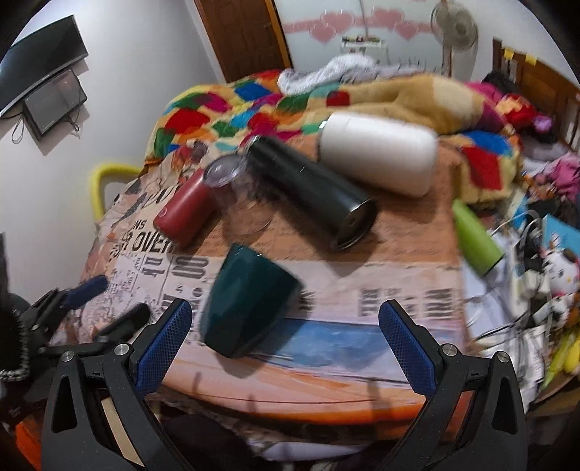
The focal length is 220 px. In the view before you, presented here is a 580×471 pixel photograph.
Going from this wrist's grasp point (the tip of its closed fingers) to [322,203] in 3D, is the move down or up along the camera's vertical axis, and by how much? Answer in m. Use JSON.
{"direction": "up", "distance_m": 0.070}

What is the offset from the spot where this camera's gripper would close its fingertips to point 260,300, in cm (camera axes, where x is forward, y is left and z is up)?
(3.3, 1.7, -0.8)

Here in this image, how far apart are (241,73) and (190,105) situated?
2129 millimetres

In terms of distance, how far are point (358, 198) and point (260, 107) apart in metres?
0.693

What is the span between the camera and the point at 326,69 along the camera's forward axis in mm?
736

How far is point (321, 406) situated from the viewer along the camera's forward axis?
0.501 feet

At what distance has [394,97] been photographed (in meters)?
0.474

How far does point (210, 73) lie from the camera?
2083 mm

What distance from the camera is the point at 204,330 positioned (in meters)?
0.166

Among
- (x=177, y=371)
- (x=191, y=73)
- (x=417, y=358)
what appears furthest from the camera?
(x=191, y=73)

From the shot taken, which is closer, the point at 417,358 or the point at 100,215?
the point at 417,358

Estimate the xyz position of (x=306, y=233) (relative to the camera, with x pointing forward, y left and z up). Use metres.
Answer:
(0.257, -0.027, 0.008)

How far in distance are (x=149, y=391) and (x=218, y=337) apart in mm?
102

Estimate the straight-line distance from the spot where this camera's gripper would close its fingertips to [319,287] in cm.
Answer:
9.6

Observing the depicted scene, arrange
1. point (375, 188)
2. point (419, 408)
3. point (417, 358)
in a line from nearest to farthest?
1. point (417, 358)
2. point (419, 408)
3. point (375, 188)

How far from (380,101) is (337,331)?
0.615 meters

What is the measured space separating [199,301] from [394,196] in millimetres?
268

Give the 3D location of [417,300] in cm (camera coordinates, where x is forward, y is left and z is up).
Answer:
(18.0, -12.8, -5.8)

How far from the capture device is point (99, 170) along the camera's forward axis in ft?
3.224

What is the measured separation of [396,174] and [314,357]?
0.201 meters

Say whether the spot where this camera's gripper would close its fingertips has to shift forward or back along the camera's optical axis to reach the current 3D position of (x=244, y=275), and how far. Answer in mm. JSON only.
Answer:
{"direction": "forward", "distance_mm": 30}

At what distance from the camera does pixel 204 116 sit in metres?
0.691

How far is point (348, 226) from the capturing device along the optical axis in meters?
0.196

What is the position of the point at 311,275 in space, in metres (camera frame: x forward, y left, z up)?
(0.226, -0.030, -0.037)

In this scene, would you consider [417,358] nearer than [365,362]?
Yes

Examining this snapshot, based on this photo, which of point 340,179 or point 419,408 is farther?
point 340,179

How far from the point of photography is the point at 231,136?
691 millimetres
